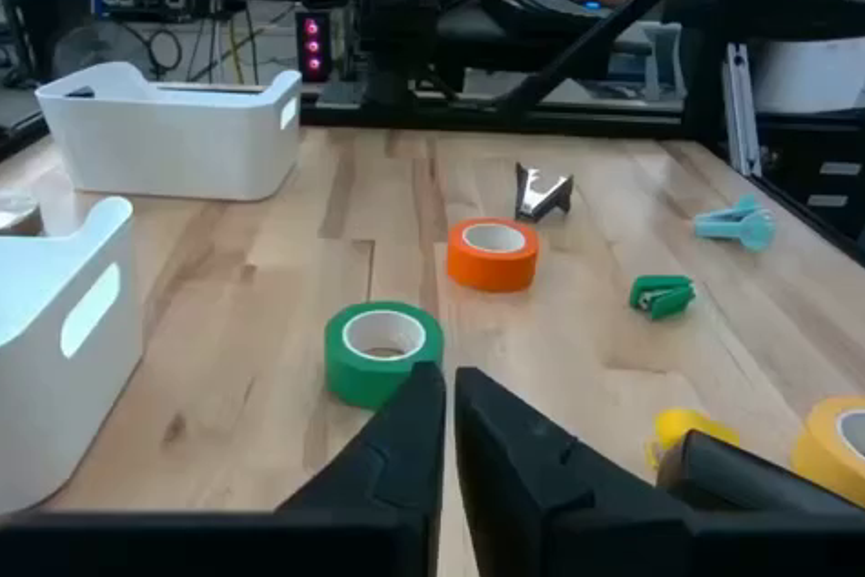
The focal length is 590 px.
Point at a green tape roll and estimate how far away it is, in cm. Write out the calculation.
Position in the image: (383, 335)
Endpoints: (325, 355), (441, 355)
Apparent size = 441 − 325 = 116 px
True size ≈ 5.7 cm
Distance = focal length × true size / apparent size = 590 × 5.7 / 116 = 29.0 cm
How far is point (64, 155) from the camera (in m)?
0.484
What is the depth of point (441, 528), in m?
0.233
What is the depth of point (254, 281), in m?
0.389
